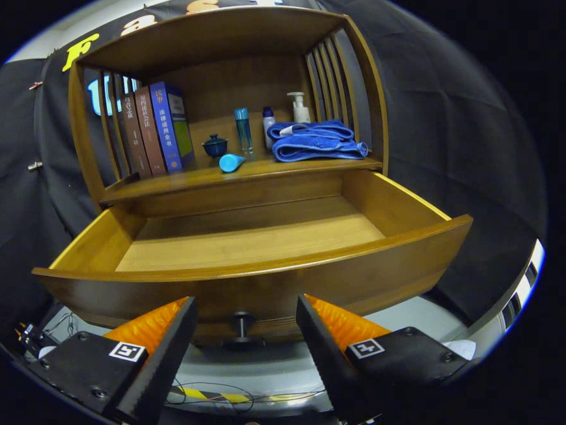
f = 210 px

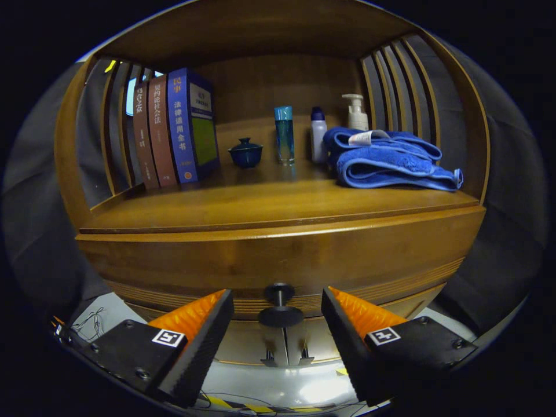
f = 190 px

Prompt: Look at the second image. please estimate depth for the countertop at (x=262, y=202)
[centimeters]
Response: 17.4 cm

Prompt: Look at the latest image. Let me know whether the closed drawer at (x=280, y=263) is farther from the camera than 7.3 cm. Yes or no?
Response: yes

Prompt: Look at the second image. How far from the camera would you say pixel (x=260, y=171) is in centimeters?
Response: 32.3 cm

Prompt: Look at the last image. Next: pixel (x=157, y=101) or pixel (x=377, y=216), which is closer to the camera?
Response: pixel (x=377, y=216)

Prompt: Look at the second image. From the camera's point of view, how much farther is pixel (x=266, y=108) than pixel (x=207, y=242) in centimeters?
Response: 28.5 cm

